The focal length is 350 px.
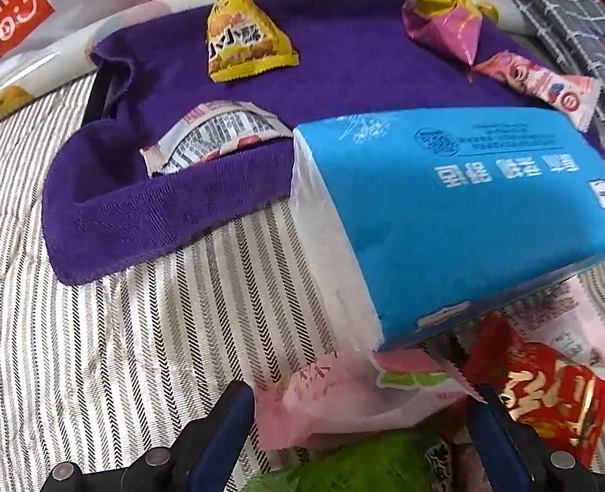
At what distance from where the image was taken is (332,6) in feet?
0.882

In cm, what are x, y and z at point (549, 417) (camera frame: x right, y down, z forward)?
(8.2, 5.6, 8.6)

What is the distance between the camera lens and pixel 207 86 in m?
0.226

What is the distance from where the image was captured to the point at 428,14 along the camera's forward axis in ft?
0.724

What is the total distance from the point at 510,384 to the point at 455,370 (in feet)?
0.084

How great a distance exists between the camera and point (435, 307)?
9.2 cm

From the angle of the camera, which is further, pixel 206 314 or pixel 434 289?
pixel 206 314

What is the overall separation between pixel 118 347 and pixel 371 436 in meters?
0.118

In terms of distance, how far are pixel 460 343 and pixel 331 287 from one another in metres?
0.057

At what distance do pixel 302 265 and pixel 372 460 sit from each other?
94 millimetres

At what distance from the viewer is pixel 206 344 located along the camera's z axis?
143 millimetres

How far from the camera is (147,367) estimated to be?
0.452 ft

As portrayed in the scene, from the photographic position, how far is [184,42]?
0.252 meters

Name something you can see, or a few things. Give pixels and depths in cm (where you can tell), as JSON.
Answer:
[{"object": "light blue tissue pack", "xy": [462, 209], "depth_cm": 10.5}, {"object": "striped bed cover", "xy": [39, 364]}, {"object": "yellow triangular snack", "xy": [245, 38], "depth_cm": 20.9}, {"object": "red packet", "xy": [554, 393], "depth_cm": 9.1}, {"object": "purple towel", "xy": [354, 60], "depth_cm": 24.5}, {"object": "pink packet", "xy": [319, 404], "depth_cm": 9.5}]

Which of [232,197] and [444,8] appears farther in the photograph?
[444,8]

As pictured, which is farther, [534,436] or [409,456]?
[409,456]

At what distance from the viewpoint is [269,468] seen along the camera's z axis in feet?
0.379

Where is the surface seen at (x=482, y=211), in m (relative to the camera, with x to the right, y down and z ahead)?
(0.059, -0.013, 0.105)
